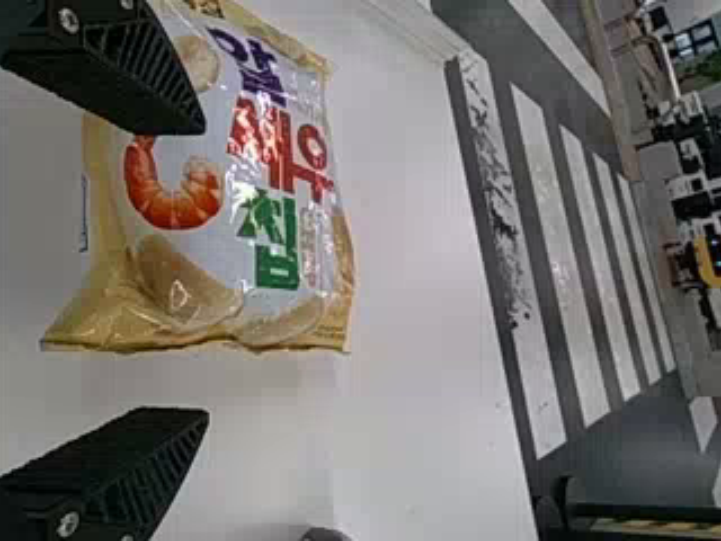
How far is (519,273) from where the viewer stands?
100.46 inches

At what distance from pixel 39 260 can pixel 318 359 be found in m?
0.182

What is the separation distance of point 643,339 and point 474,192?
3003mm

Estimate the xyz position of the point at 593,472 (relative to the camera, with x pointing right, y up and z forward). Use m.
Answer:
(1.320, -1.142, 2.690)

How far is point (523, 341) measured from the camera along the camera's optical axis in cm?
240.3

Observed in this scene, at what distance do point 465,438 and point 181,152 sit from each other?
37.6 cm

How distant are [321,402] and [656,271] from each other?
6.242 metres

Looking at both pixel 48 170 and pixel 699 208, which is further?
pixel 699 208

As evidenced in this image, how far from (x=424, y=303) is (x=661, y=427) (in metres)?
4.636

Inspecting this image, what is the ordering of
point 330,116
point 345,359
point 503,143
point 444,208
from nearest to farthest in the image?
point 345,359 → point 330,116 → point 444,208 → point 503,143

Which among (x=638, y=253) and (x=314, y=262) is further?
(x=638, y=253)

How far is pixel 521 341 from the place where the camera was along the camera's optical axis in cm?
237.3

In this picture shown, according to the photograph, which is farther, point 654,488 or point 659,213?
point 659,213

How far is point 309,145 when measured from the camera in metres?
0.291

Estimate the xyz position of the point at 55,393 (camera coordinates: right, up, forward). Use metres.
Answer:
(-0.138, -0.056, 0.228)

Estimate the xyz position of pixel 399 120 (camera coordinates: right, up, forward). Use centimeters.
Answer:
(4.3, 16.0, 52.0)

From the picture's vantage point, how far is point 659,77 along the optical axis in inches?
317.36

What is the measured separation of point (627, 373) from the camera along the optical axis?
3687mm

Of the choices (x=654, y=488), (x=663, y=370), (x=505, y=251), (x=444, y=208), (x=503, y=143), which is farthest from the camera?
(x=663, y=370)

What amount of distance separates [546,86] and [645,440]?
2.892m

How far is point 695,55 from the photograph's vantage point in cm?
1037.8

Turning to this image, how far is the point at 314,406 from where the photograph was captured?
34.1 cm

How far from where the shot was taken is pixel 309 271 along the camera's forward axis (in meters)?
0.268
